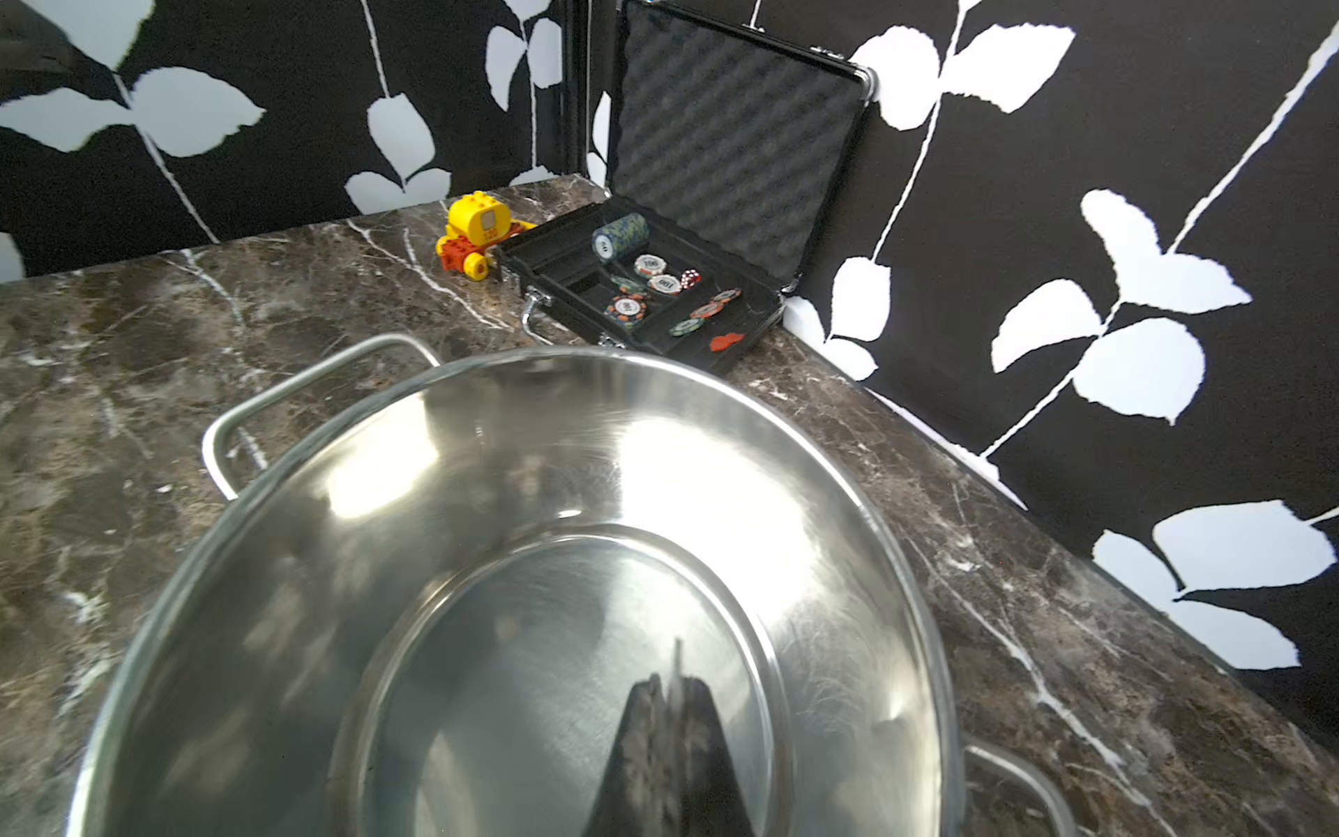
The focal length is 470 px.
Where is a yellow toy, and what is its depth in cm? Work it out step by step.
Position in the image: (481, 224)
Endpoints: (443, 267), (504, 204)
Span in pixels = √((504 - 443)² + (267 - 204)²) = 88 px
Real span ≈ 9.8 cm
Depth = focal length · real span / span in pixels = 470 · 9.8 / 88 = 52.3 cm
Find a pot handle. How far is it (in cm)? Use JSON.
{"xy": [314, 373], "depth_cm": 21.0}
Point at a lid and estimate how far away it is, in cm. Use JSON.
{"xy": [736, 109], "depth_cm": 50.1}
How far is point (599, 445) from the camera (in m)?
0.294
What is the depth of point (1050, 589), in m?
0.396
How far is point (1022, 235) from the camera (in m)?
0.396
